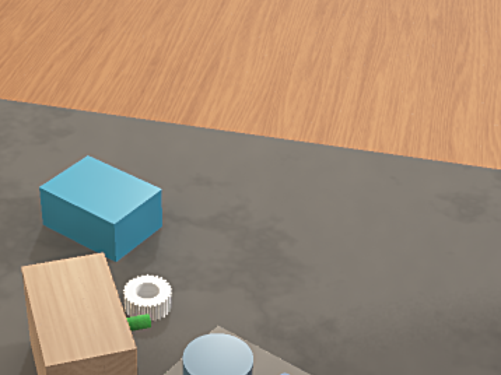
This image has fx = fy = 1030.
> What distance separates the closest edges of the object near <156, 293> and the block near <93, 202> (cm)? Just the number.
3.2
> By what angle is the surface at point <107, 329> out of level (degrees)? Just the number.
0
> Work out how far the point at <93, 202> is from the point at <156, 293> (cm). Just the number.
7.5
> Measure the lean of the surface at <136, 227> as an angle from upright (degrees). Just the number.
0
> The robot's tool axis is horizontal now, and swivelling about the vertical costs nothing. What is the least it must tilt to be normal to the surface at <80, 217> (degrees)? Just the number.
1
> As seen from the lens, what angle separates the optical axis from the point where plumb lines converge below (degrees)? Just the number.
55
